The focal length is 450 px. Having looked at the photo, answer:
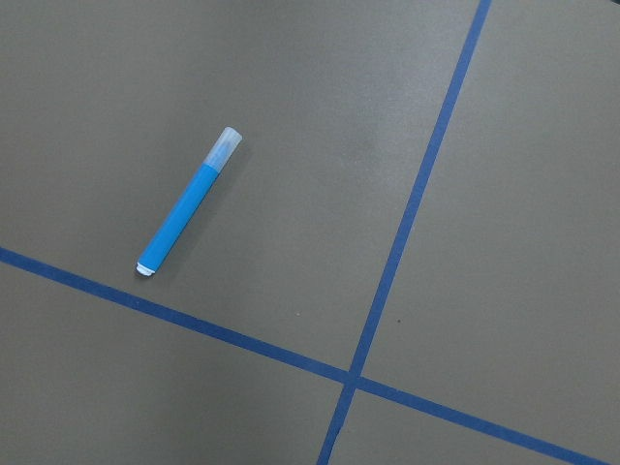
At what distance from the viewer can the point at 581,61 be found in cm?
40.4

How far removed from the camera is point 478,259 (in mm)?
378

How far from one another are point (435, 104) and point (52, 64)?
319 millimetres

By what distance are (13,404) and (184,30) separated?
32.3 centimetres

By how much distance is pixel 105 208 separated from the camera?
35.3cm

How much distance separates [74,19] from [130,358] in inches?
10.98

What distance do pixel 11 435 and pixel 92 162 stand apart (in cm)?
21.5

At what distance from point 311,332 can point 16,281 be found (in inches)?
9.10

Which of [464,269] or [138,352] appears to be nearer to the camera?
[138,352]

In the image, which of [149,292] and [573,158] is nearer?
[149,292]

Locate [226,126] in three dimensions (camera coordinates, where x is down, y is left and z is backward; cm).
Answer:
(-8.6, 6.9, -36.9)

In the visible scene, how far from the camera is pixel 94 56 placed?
0.365 metres

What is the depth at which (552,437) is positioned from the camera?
14.54 inches

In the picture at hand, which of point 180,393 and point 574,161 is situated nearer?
point 180,393

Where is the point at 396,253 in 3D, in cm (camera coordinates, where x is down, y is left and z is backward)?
(1.9, -7.2, -37.2)

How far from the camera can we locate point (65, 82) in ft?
1.182

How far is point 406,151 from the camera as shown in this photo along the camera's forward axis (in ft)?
1.251

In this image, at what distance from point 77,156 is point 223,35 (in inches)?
6.12

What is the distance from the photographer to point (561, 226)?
1.271 feet

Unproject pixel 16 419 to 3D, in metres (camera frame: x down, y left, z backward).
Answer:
(0.142, 0.220, -0.334)

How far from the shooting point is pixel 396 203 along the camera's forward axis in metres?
0.376
